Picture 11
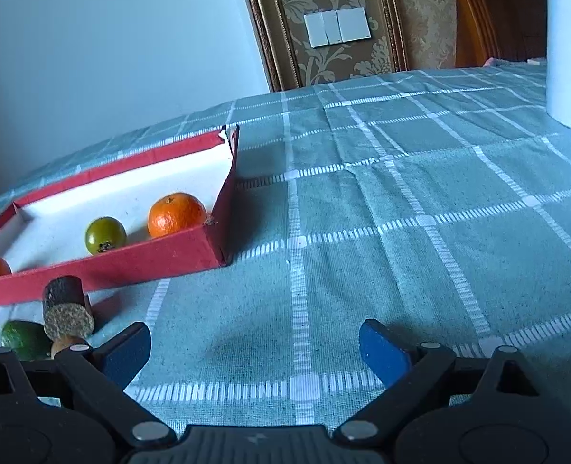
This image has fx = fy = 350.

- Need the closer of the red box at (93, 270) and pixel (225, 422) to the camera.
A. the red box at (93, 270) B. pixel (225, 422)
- B
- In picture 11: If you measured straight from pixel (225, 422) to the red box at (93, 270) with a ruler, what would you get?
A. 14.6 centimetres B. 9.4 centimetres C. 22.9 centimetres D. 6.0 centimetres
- A
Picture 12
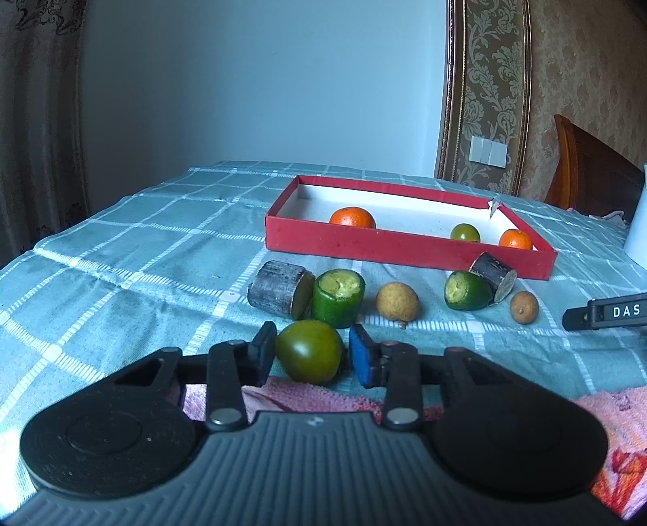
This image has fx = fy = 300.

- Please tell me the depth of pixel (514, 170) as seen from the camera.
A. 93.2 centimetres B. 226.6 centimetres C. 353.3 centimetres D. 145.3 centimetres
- A
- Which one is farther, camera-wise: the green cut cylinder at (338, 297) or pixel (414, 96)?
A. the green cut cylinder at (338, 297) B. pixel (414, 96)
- B
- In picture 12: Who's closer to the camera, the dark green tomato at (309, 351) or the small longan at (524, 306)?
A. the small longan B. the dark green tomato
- B
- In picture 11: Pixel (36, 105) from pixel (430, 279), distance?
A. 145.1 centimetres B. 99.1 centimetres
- B
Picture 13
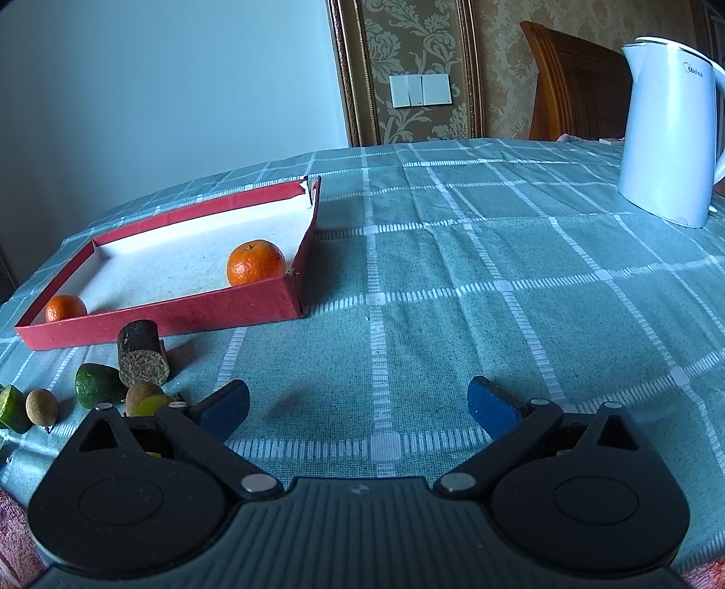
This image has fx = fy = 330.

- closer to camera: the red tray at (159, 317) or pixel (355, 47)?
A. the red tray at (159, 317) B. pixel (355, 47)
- A
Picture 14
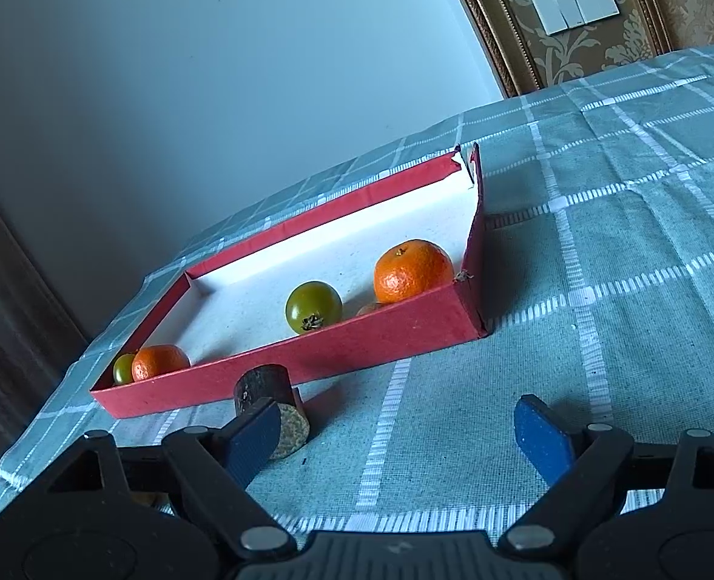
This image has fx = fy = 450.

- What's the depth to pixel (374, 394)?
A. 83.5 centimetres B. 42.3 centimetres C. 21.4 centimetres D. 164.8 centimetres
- C
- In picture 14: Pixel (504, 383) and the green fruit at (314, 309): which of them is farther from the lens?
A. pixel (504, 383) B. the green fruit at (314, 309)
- B
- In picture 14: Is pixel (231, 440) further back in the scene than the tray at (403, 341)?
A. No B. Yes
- A
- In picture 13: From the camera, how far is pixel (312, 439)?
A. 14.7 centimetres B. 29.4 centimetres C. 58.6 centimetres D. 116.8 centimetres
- A
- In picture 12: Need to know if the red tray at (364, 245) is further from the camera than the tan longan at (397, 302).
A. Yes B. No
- A
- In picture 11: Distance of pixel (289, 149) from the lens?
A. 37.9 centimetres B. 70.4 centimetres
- A
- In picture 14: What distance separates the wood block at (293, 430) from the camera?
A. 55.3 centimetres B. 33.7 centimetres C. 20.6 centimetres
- C
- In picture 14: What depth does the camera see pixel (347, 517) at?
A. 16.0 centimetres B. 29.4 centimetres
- A
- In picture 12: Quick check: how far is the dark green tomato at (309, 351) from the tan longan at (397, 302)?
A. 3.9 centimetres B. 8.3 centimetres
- B
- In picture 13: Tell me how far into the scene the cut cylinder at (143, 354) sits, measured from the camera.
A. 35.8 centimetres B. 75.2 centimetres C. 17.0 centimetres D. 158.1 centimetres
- C
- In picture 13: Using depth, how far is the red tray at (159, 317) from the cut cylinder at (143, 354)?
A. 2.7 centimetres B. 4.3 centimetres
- B
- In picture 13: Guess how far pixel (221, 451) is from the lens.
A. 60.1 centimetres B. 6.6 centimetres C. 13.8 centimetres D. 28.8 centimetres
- B
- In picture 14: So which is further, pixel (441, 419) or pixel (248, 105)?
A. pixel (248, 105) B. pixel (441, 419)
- A
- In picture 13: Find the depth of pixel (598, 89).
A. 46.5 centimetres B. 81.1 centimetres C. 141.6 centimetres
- B
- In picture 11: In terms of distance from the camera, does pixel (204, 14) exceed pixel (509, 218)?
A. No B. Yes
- B
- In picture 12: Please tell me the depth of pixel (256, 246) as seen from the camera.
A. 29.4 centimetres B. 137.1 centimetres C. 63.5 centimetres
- A
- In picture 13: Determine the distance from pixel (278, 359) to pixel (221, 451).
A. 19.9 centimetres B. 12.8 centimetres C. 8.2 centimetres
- B
